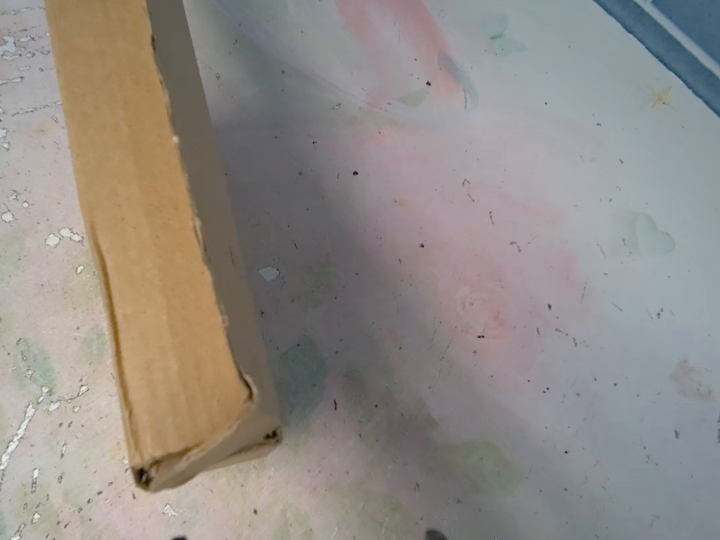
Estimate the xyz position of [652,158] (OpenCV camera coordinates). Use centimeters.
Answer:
(23.4, -8.3, 40.9)

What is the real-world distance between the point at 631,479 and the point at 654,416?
4.5 cm

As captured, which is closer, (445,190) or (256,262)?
(256,262)

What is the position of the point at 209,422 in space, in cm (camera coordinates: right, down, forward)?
(-4.0, 3.9, 11.4)

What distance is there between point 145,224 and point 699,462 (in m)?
0.36

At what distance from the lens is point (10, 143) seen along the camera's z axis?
0.27 metres

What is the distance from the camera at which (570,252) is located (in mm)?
351

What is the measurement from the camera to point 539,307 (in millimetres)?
326

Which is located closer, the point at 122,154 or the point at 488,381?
the point at 122,154

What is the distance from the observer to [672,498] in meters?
0.30

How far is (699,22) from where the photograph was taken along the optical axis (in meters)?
0.45

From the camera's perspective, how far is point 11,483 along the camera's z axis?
0.20 m

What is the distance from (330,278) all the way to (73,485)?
182mm

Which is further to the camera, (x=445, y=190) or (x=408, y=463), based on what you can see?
(x=445, y=190)

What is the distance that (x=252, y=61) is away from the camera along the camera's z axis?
1.120 ft

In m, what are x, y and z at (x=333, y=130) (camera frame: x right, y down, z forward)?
(-0.021, -0.094, 0.337)

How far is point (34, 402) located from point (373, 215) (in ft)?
0.76

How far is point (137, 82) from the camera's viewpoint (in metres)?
0.14

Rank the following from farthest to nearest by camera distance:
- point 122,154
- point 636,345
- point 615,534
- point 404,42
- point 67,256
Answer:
point 404,42
point 636,345
point 615,534
point 67,256
point 122,154

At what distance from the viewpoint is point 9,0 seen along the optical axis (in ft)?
1.00

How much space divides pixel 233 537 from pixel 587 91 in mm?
421

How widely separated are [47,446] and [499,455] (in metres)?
0.26

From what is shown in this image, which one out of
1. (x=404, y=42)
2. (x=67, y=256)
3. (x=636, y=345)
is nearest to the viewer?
(x=67, y=256)
